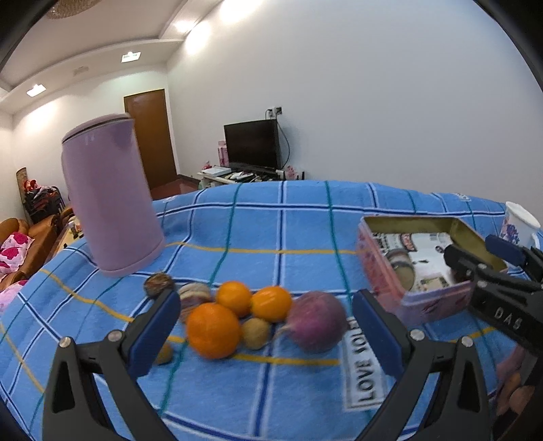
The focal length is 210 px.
The camera sees the brownish kiwi-like fruit @ (255, 333) at a depth of 15.6cm.
Of the purple round fruit @ (316, 321) and the blue checked cloth @ (272, 237), the one sitting further away is the blue checked cloth.
The distance separating the blue checked cloth @ (272, 237) and pixel (400, 180) is roughly 121.3cm.
Looking through the camera, pixel (161, 78) is about 303.2cm away.
